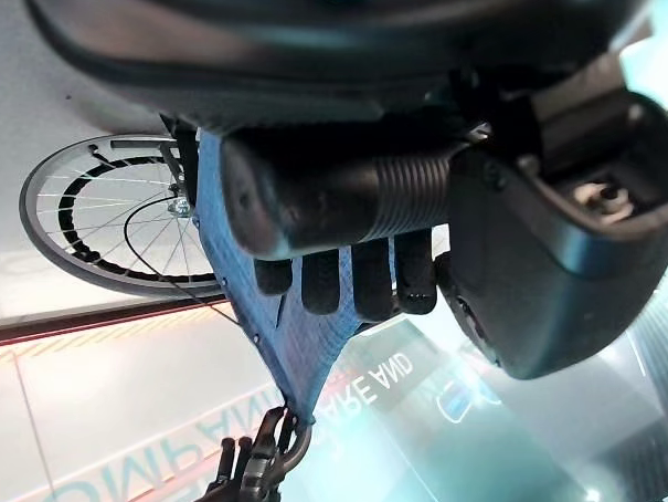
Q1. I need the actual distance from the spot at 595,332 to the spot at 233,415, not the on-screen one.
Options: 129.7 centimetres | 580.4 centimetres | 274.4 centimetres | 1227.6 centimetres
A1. 129.7 centimetres

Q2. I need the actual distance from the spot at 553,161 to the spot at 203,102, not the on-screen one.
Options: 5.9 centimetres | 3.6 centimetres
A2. 5.9 centimetres

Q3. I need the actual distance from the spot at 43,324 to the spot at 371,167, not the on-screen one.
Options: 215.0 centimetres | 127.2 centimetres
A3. 127.2 centimetres

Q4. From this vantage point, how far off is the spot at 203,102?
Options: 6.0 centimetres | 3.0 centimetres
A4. 6.0 centimetres

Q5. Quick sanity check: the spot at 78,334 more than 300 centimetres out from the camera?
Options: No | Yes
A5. No

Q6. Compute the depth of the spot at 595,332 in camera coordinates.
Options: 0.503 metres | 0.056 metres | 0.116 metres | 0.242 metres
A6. 0.056 metres

